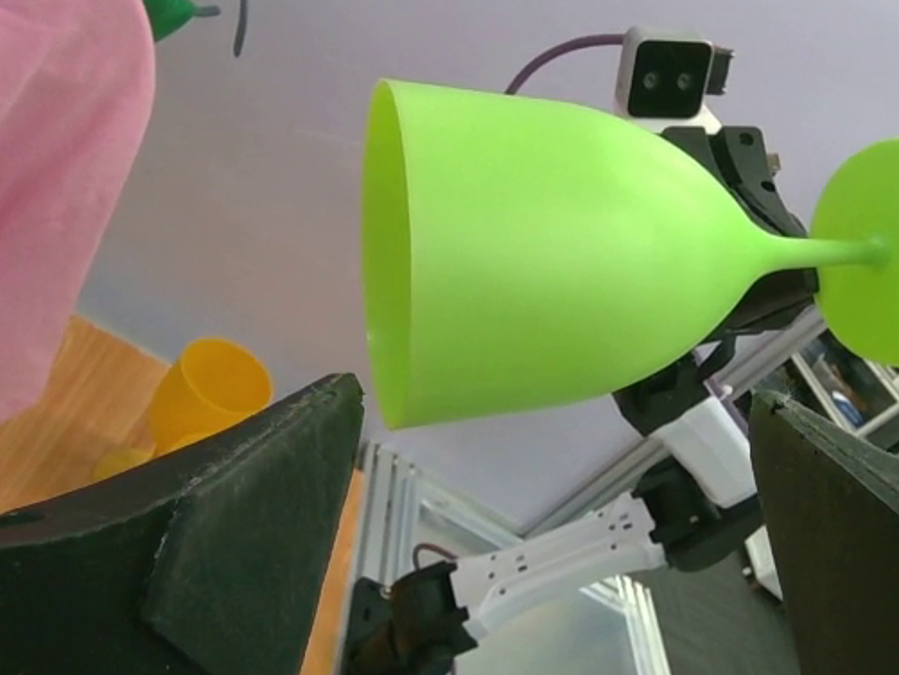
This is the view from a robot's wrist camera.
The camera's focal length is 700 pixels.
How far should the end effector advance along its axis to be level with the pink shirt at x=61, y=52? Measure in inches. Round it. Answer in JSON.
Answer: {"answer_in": 8}
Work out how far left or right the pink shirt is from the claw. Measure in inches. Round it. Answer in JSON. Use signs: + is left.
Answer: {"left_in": 9}
